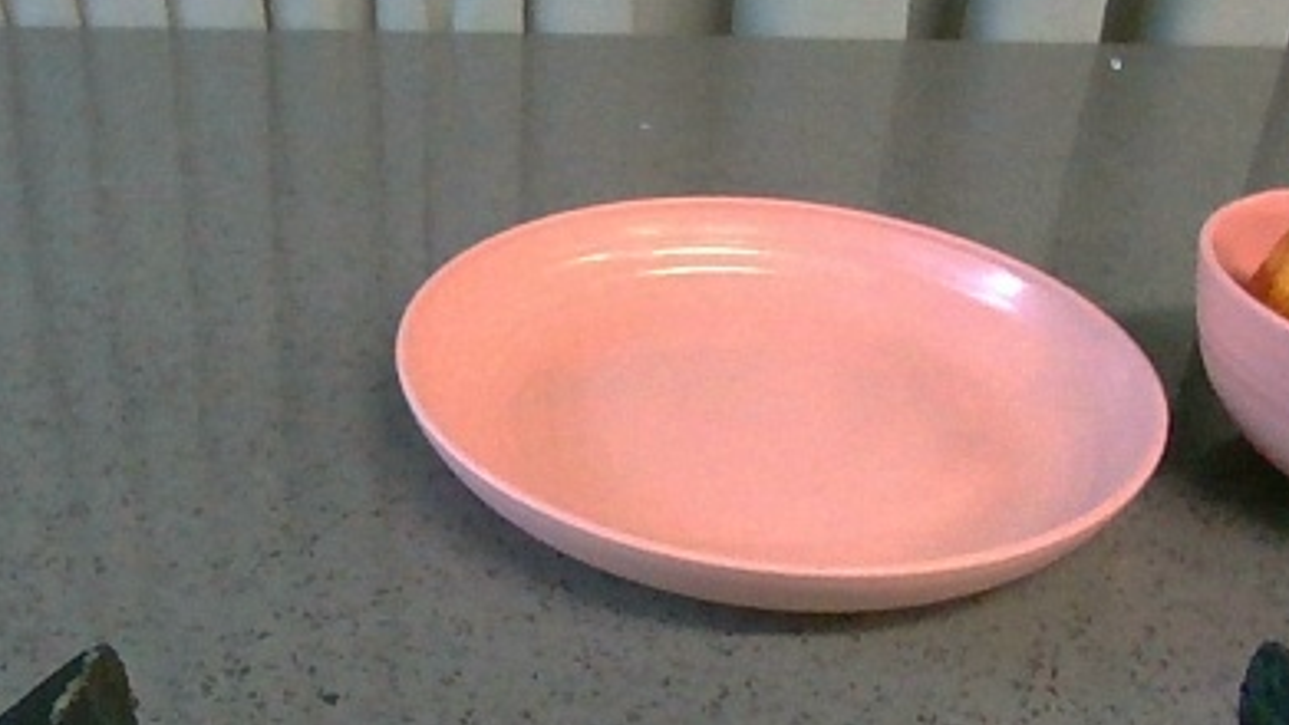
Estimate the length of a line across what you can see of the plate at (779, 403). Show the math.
Real span ≈ 18.4 cm
Opposite edges: (410, 403), (1165, 403)
Apparent span = 1165 − 410 = 755 px
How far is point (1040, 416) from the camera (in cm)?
34.9
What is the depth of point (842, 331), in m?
0.40
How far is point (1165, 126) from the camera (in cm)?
60.1
